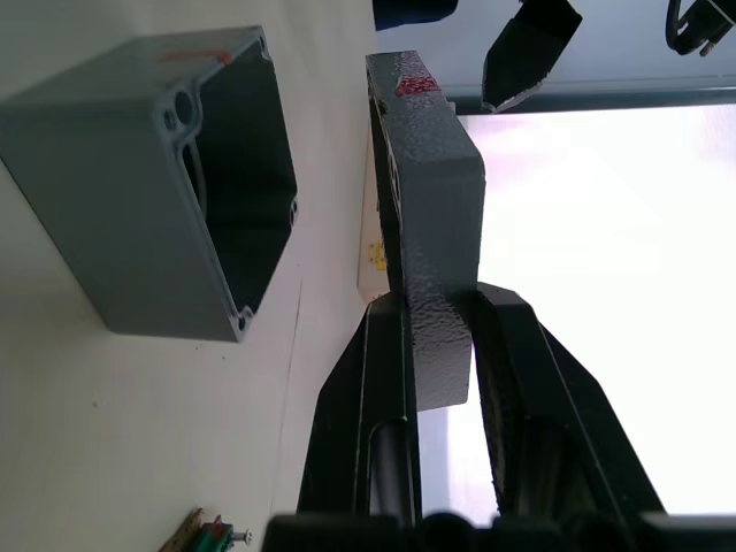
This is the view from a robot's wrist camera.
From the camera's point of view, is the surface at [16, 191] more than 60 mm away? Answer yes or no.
yes

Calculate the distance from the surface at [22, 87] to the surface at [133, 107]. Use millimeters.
37 mm

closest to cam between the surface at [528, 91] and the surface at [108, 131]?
the surface at [108, 131]

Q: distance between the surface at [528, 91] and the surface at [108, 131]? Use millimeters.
182 mm

